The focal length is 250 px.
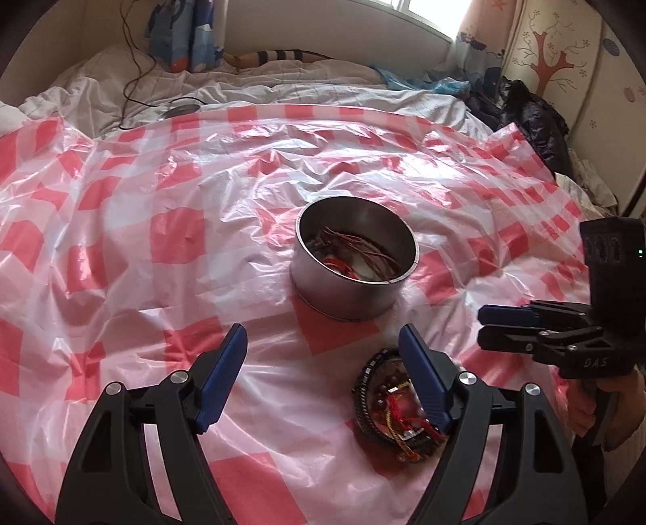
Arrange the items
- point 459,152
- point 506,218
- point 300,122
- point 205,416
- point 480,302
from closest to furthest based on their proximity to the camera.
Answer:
point 205,416
point 480,302
point 506,218
point 300,122
point 459,152

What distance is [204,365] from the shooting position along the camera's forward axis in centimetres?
8.0

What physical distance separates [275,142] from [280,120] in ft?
0.335

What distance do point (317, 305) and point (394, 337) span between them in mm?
67

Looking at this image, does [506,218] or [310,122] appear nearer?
[506,218]

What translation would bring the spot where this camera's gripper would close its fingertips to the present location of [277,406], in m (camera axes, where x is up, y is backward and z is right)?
(-0.057, -0.009, -0.027)

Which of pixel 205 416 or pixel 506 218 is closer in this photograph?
pixel 205 416

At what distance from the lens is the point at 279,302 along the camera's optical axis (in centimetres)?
18.9

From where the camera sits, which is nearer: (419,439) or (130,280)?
(419,439)

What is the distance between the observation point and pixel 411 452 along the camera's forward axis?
0.354ft

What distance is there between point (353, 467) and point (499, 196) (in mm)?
512

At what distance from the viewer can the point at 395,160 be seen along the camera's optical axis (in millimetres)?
401

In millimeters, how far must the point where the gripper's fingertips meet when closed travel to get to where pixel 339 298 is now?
44

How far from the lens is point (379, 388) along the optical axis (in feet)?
0.519

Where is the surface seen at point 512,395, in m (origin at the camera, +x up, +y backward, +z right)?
(-0.046, -0.058, 0.067)

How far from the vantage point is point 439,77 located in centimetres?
92.3

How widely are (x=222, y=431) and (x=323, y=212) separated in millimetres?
188

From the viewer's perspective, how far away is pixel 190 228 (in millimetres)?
203

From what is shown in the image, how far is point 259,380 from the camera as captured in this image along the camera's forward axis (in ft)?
0.490

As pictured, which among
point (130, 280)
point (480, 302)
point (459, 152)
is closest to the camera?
point (130, 280)

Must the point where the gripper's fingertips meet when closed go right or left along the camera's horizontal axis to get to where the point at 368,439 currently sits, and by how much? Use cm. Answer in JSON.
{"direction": "right", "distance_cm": 3.2}

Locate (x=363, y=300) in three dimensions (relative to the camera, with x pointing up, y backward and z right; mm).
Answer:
(-26, -170, 29)

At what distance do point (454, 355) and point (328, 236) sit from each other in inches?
6.14

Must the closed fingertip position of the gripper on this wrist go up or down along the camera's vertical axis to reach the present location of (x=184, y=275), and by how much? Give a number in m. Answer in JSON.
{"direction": "up", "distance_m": 0.025}

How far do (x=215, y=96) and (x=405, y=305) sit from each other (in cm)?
64.6

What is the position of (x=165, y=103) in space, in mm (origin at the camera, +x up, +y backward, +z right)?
(388, -422, -378)

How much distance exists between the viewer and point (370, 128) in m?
0.465
